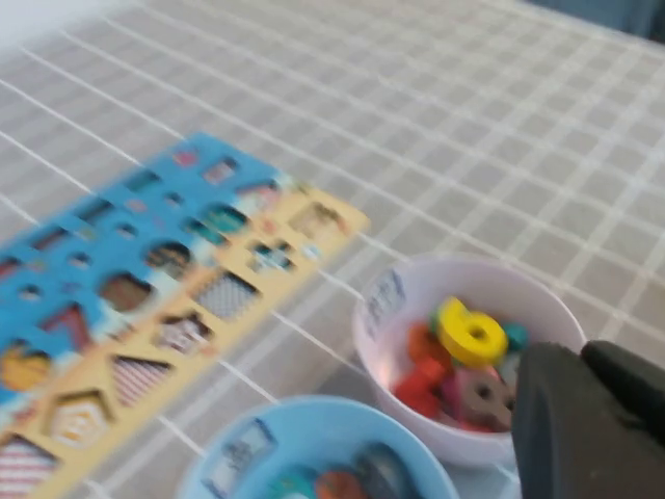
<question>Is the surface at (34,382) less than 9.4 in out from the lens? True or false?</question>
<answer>False.</answer>
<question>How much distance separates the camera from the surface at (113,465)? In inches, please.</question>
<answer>12.9 in.</answer>
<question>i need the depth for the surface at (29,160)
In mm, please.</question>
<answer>512 mm.</answer>
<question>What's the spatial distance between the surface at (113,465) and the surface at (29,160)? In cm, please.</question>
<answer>29.1 cm.</answer>
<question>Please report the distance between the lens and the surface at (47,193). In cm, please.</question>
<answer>48.3 cm.</answer>
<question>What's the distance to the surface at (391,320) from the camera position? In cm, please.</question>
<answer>37.4 cm.</answer>
